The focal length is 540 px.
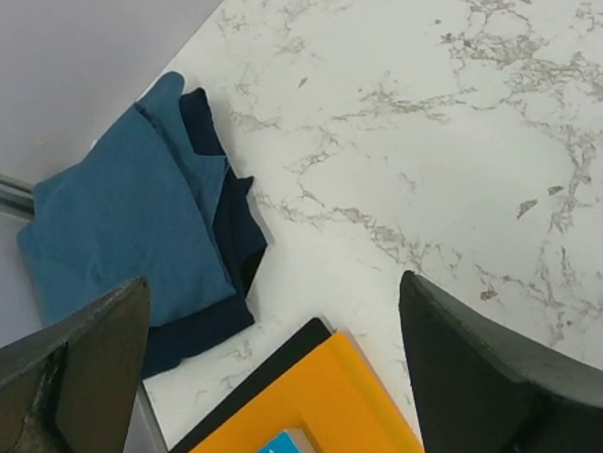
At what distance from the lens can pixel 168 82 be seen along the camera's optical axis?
509mm

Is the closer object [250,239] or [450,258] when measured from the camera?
[450,258]

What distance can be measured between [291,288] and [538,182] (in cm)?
19.7

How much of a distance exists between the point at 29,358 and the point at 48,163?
58.3 centimetres

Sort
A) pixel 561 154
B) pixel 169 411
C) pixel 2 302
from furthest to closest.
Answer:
1. pixel 2 302
2. pixel 169 411
3. pixel 561 154

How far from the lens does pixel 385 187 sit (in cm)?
41.3

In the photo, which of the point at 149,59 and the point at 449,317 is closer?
the point at 449,317

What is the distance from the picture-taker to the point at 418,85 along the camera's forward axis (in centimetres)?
42.2

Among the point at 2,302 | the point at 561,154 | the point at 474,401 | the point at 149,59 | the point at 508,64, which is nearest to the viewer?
the point at 474,401

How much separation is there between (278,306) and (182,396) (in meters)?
0.12

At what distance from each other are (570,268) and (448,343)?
260mm

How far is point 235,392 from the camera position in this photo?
0.42 m

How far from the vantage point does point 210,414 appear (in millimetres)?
424

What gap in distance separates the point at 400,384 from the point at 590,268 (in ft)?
0.46

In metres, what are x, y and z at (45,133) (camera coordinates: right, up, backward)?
(-0.283, 0.103, -0.576)

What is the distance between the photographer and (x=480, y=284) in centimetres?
35.7

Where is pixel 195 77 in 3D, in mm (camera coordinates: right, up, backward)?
(-113, 160, -566)

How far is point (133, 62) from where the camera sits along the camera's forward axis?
1.879 ft

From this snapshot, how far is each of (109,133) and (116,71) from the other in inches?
4.52

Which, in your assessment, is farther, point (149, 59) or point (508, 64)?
point (149, 59)

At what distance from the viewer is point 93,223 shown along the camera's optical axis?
0.50 metres

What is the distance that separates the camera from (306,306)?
0.42 metres

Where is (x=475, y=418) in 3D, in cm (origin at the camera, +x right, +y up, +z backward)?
(3.0, -3.3, -9.4)
